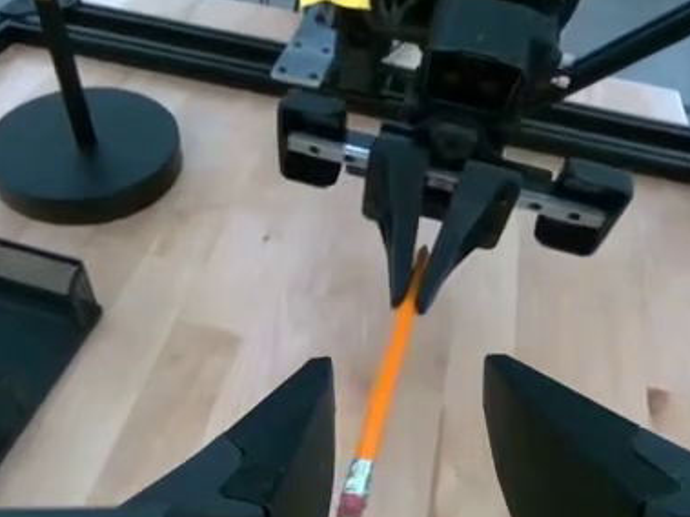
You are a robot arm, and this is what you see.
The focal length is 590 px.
- is pixel x=501, y=128 further away than 6.1 inches from cam
(Y/N)
- Y.
- From the camera, how far is pixel x=53, y=88, in inches?
- The depth is 22.5 inches.
- Tell me the distance between the camera and pixel x=314, y=55. [inches]
- It's about 24.1 inches away.
- If you stretched a string from pixel x=53, y=88 straight to pixel x=279, y=399, how long would it be, in inches?
- That's roughly 23.1 inches.
- which is nearer, pixel x=355, y=102 or pixel x=279, y=399
- It's pixel x=279, y=399.
